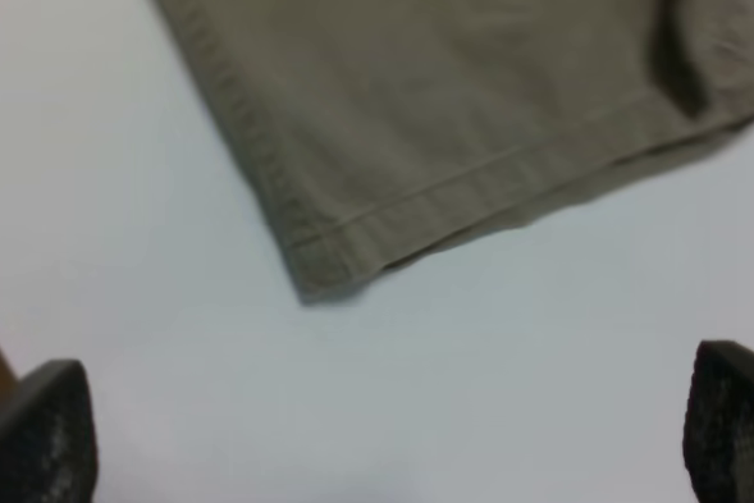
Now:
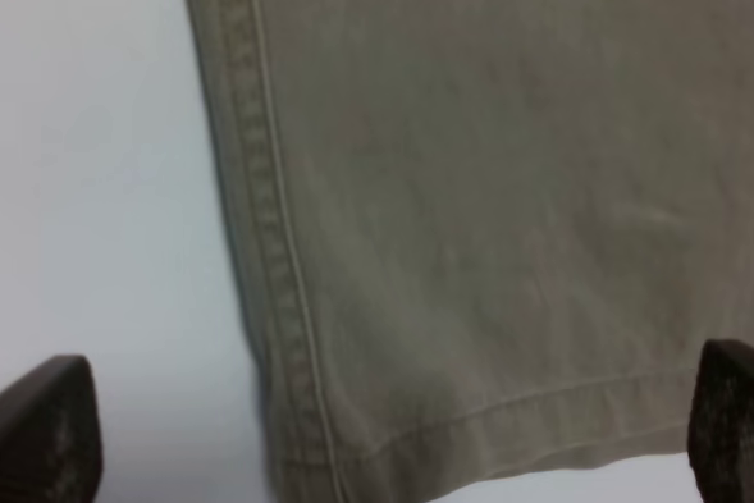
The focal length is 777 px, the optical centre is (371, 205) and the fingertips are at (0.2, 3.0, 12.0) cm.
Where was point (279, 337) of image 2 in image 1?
[259, 156]
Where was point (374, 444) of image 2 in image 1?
[347, 217]
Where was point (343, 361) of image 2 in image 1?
[307, 164]
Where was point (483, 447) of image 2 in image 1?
[432, 215]
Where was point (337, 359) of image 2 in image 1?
[302, 163]
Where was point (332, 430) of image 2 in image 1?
[312, 210]
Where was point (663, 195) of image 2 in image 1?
[501, 0]
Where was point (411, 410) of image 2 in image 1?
[367, 193]
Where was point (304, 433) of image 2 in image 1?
[293, 218]
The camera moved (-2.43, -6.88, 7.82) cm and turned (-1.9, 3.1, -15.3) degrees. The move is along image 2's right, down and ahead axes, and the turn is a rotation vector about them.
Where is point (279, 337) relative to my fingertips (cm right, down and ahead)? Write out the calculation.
Match in image 1: (259, 156)
Lens distortion: small
Without the rotation = (259, 156) rotated by (1.9, -3.1, 15.3) degrees = (236, 96)
Parallax in y = 96 - 337 = -241 px
Pixels from centre = 96 - 205 = -109 px
Depth = (focal length * move down - pixels from centre * move ahead) / parallax = (777 * (-6.88) - (-109) * 7.82) / (-241) = (-5345.76 - (-852.38)) / (-241) = -4493.38 / (-241) = 18.6 cm
Right of the camera = (x - centre x) * depth / focal length = (279 - 371) * 18.6 / 777 = -2.2 cm
Down from the camera = (y - centre y) * depth / focal length = (337 - 205) * 18.6 / 777 = 3.2 cm
From the fingertips = (right, down, depth) - fingertips = (-2.2, 3.2, 18.6) - (0.2, 3.0, 12.0) = (-2.4, 0.2, 6.6) cm
If I closed now, would that point be between the fingertips? no
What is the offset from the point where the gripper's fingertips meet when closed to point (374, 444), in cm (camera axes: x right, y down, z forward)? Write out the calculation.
Match in image 1: (347, 217)
Lens distortion: small
Without the rotation = (347, 217) rotated by (1.9, -3.1, 15.3) degrees = (306, 179)
Parallax in y = 179 - 444 = -265 px
Pixels from centre = 179 - 205 = -26 px
Depth = (focal length * move down - pixels from centre * move ahead) / parallax = (777 * (-6.88) - (-26) * 7.82) / (-265) = (-5345.76 - (-203.32)) / (-265) = -5142.44 / (-265) = 19.4 cm
Right of the camera = (x - centre x) * depth / focal length = (374 - 371) * 19.4 / 777 = 0.1 cm
Down from the camera = (y - centre y) * depth / focal length = (444 - 205) * 19.4 / 777 = 6.0 cm
From the fingertips = (right, down, depth) - fingertips = (0.1, 6.0, 19.4) - (0.2, 3.0, 12.0) = (-0.1, 3.0, 7.4) cm
If I closed now, would that point be between the fingertips? no
